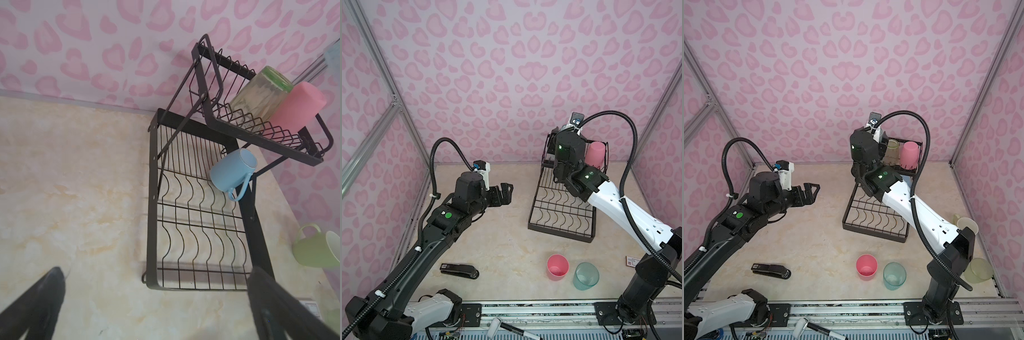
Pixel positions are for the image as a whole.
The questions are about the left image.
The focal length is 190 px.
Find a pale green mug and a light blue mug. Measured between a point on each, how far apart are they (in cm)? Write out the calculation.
Pale green mug: at (319, 249), depth ≈ 50.4 cm
Light blue mug: at (232, 171), depth ≈ 48.4 cm
Difference in the image plane ≈ 30.8 cm
Depth difference = 50.4 − 48.4 = 2.0 cm
Total distance = √(difference in the image plane² + depth difference²) = √(30.8² + 2.0²) = 30.9 cm
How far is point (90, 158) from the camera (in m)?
0.447
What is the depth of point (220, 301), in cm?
41.2
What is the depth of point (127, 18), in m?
0.404
